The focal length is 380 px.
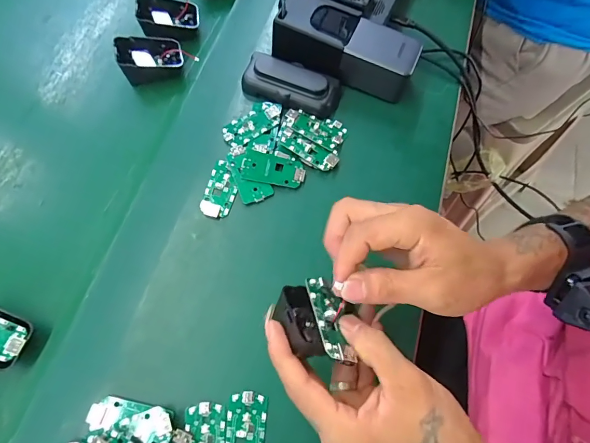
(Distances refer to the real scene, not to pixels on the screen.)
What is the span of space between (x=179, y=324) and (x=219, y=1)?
41.8cm

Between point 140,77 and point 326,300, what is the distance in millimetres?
333

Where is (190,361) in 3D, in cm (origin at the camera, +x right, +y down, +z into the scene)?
(-9.0, 12.0, 32.6)

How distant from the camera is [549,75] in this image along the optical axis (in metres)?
0.621

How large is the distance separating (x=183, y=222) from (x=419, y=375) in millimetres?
252

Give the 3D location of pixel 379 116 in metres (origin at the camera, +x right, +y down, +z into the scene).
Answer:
(0.096, -0.119, 0.426)

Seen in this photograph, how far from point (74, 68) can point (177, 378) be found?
0.381 metres

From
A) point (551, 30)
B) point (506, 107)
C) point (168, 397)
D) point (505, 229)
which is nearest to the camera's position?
point (168, 397)

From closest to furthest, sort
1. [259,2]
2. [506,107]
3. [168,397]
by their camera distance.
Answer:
1. [168,397]
2. [259,2]
3. [506,107]

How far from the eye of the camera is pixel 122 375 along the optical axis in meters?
0.318

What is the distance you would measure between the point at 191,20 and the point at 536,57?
52.1cm

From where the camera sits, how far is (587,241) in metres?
0.292

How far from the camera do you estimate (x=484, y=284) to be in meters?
0.243

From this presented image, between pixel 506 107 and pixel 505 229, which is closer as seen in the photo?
pixel 506 107

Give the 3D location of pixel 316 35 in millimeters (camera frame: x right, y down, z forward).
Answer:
(22, -194, 393)

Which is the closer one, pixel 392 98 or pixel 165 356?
pixel 165 356

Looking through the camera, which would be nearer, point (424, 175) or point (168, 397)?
point (168, 397)

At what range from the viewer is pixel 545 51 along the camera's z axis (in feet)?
1.895

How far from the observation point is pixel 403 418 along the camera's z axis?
0.713ft

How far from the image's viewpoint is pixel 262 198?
38.2 cm

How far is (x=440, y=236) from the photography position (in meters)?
0.241

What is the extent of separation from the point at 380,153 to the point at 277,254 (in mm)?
158

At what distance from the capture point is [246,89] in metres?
0.424
